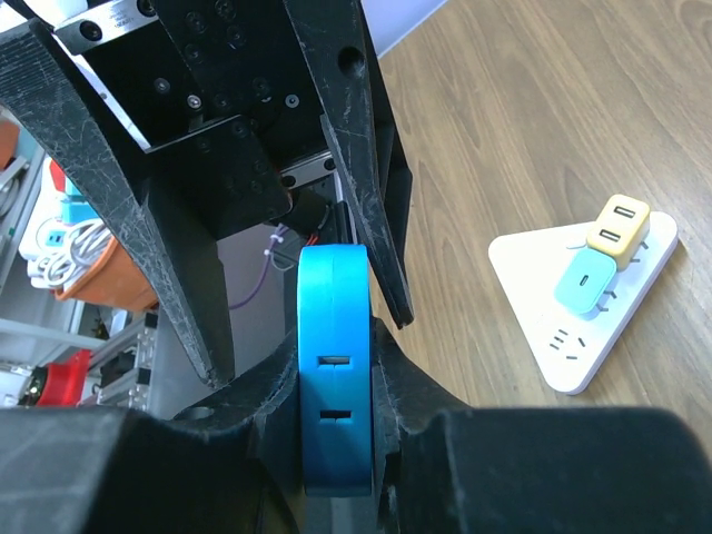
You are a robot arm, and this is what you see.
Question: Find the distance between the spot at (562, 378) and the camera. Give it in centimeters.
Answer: 32.1 centimeters

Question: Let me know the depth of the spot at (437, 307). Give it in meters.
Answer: 0.451 meters

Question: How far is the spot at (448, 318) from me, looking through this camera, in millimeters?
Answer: 439 millimeters

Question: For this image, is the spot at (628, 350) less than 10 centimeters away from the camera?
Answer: no

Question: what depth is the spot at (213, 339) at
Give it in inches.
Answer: 5.9 inches

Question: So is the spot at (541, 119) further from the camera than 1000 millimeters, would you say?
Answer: no

